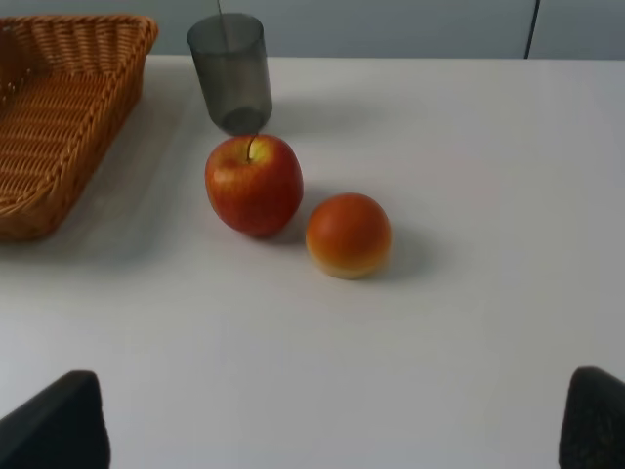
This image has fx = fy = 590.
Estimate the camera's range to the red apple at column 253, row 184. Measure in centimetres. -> 45.3 centimetres.
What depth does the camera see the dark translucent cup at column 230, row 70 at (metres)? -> 0.530 metres.
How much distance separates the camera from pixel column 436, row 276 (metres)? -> 0.464 metres.
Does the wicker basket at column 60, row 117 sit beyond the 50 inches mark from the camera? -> Nope.
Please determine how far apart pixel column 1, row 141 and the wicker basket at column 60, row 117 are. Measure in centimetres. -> 5.9 centimetres.
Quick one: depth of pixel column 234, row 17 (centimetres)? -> 55.6 centimetres.
